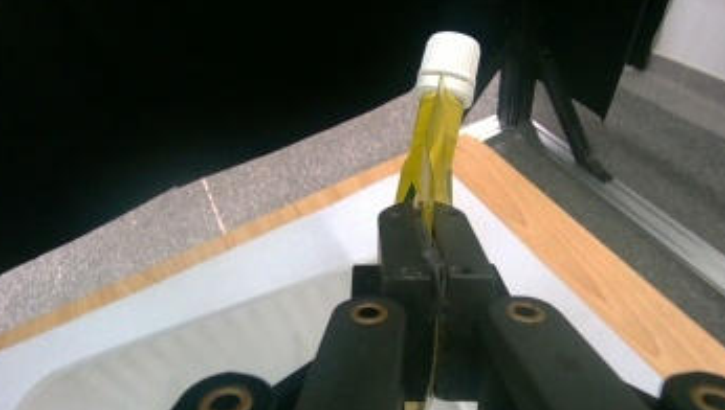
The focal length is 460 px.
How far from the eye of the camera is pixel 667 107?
1.441 meters

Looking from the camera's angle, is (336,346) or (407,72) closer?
(336,346)

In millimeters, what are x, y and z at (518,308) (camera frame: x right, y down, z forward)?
(25, 16, 70)

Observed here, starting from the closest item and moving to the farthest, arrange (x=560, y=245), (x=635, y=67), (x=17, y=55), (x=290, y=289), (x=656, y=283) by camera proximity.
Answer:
(x=290, y=289) < (x=560, y=245) < (x=17, y=55) < (x=656, y=283) < (x=635, y=67)

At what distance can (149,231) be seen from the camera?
1.365 metres

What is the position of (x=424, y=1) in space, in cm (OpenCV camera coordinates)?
(17.1, -55.9, 124.8)

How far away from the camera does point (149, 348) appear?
25.6 centimetres

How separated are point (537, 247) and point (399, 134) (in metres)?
1.160

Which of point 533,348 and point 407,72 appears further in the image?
point 407,72

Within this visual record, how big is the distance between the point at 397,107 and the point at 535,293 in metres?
1.333

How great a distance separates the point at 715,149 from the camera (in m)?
1.286

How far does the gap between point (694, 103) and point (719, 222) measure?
0.522 m

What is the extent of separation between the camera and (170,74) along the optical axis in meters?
1.068

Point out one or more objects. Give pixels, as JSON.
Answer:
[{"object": "pouch", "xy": [434, 137]}]

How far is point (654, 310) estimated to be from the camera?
330 millimetres

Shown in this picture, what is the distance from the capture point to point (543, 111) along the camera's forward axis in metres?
1.458

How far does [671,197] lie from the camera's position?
3.908 ft

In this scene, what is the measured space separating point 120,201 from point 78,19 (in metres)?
0.476
